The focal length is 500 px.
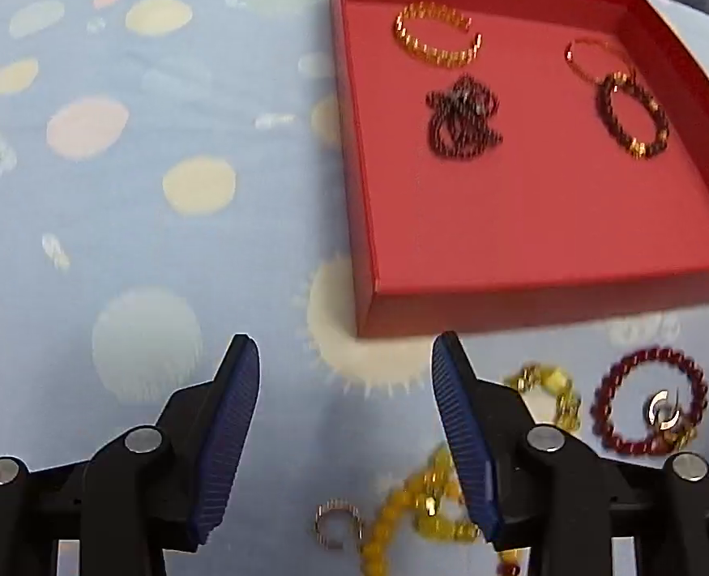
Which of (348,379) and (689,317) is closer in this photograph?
(348,379)

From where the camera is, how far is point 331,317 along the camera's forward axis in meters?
0.202

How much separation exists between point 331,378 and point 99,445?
0.094 m

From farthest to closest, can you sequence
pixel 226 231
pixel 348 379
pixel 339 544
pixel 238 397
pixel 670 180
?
pixel 670 180
pixel 226 231
pixel 348 379
pixel 339 544
pixel 238 397

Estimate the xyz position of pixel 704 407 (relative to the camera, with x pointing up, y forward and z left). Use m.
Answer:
(-0.066, 0.196, -0.170)

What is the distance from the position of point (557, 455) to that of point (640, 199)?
0.231 meters

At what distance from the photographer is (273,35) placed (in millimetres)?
277

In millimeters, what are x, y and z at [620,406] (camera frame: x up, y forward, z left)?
(-56, 197, -118)

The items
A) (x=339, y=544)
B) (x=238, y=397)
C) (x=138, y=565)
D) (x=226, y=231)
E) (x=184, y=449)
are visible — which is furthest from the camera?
(x=226, y=231)

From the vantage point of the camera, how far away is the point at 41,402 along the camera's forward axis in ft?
0.553

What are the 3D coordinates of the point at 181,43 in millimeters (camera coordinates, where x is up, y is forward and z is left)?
(147, 266, 107)

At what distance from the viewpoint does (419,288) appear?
156mm

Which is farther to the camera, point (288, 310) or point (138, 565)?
point (288, 310)

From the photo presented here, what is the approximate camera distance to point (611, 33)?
1.065 ft

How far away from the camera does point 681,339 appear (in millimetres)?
214

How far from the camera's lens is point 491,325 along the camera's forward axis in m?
0.194

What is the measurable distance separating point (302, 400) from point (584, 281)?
0.367ft

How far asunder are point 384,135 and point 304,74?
0.064 metres

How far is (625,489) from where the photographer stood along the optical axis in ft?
0.239

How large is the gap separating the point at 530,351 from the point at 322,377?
0.289 ft

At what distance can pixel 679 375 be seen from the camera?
0.677 feet

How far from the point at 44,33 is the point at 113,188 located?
0.164m

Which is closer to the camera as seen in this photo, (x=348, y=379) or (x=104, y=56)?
(x=348, y=379)
